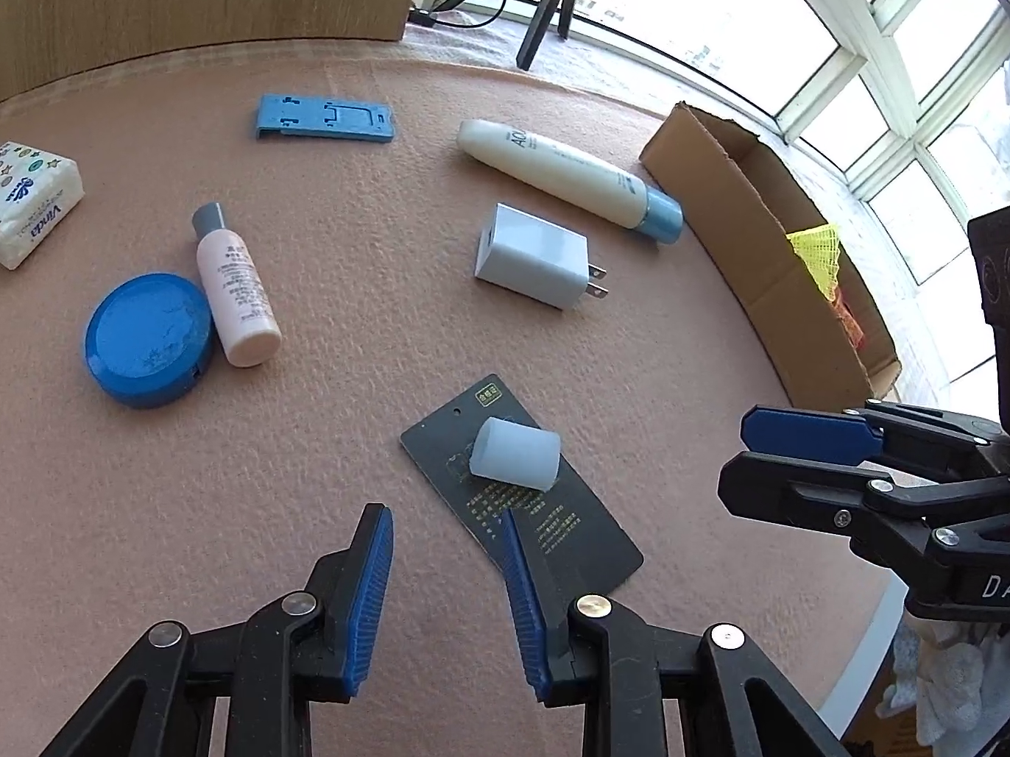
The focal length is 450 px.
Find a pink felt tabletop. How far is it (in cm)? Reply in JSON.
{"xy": [371, 354], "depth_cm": 16.7}
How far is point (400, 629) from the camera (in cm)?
13.1
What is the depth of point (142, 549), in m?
0.115
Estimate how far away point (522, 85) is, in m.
0.304
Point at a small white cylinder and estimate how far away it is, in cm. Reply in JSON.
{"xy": [514, 453], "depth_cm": 15.3}
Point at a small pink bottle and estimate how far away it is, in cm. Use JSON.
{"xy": [235, 295], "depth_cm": 13.8}
